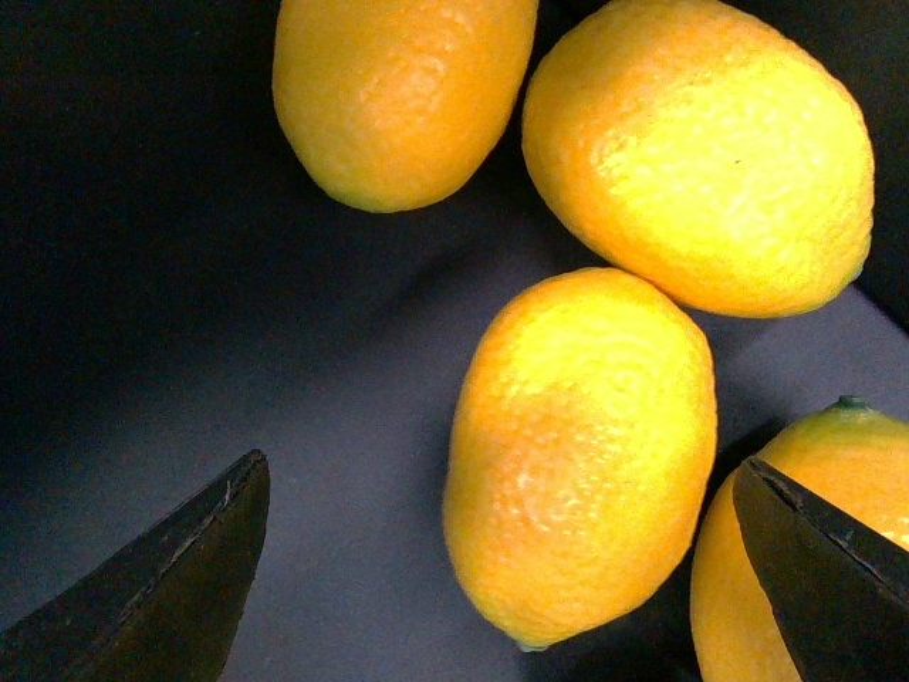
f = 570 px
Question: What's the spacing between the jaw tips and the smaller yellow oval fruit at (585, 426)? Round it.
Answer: 2cm

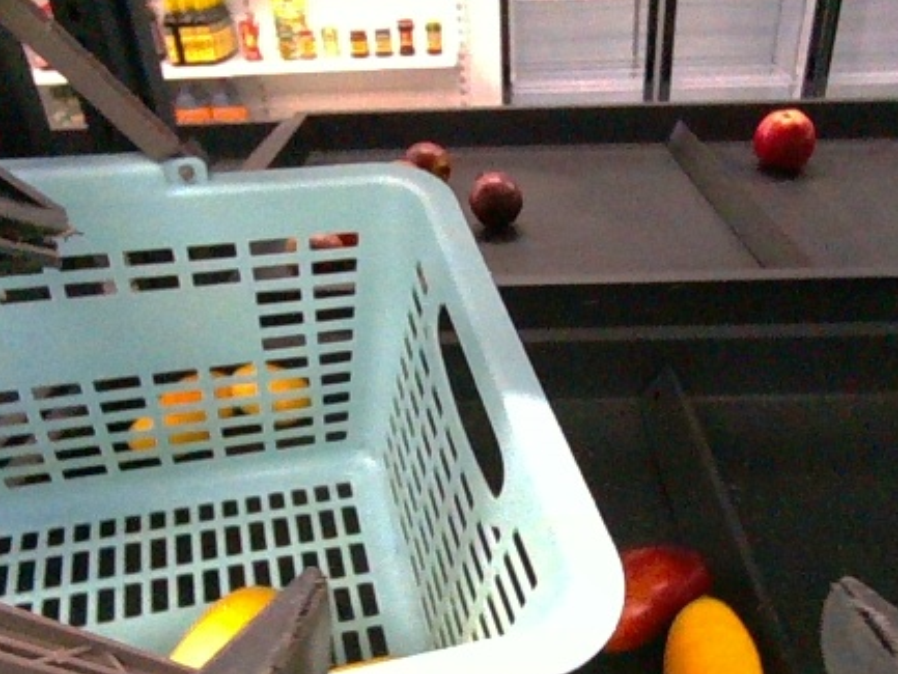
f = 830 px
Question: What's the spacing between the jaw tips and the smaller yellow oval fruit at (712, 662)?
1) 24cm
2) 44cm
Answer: 2

